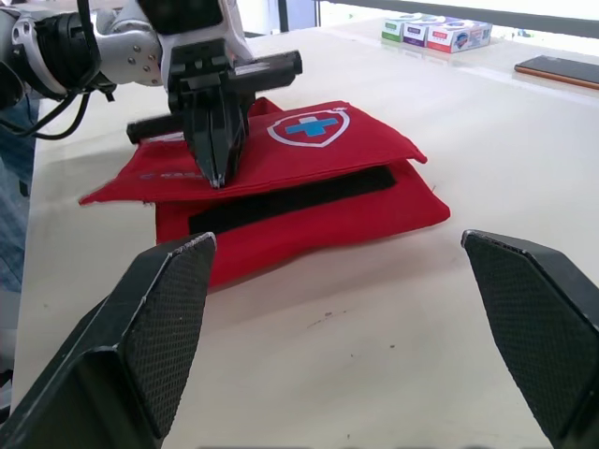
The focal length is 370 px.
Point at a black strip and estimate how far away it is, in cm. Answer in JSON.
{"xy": [260, 210], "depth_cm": 22.9}
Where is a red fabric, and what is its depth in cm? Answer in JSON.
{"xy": [161, 175], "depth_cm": 21.4}
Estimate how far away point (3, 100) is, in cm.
31.2
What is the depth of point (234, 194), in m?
0.194
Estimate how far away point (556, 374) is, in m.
0.066
